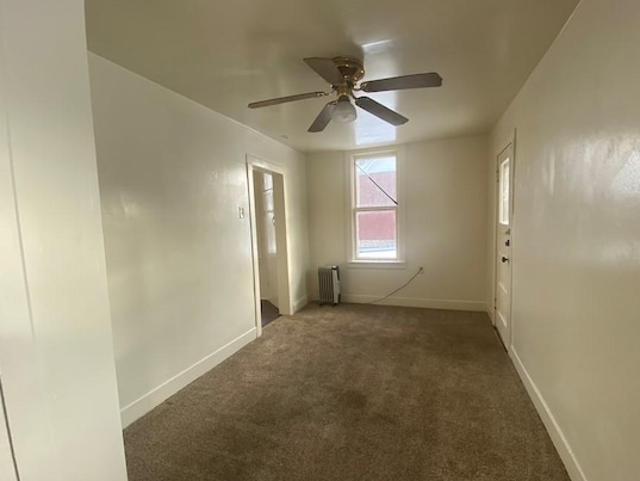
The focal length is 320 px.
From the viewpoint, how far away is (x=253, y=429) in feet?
6.69

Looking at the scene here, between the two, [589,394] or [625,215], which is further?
[589,394]

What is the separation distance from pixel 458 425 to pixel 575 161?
5.50ft

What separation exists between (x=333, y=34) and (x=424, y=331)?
10.1 ft

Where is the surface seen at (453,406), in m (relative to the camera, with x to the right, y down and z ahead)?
(0.94, 1.16, 2.15)

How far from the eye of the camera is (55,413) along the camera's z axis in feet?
3.72

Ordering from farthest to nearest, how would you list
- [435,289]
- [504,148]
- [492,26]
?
[435,289] → [504,148] → [492,26]

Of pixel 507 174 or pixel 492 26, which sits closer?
pixel 492 26

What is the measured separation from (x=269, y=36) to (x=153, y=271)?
1.76 meters

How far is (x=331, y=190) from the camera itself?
4892 mm

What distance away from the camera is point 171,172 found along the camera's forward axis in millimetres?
2536

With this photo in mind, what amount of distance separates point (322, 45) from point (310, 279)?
3.66 meters

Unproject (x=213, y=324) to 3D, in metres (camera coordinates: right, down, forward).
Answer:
(-0.99, 0.79, 2.99)

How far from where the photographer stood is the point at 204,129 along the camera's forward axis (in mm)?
2882

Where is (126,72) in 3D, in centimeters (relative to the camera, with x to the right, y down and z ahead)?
(-128, -112, 220)

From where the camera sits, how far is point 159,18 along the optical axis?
165 centimetres

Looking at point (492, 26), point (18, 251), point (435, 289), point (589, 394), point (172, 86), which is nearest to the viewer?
point (18, 251)

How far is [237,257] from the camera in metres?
3.34

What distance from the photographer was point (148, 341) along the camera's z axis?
2331 mm

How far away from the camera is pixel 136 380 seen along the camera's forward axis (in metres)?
2.22

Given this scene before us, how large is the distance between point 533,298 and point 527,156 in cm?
106

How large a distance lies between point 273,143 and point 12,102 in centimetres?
316

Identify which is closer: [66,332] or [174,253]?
[66,332]
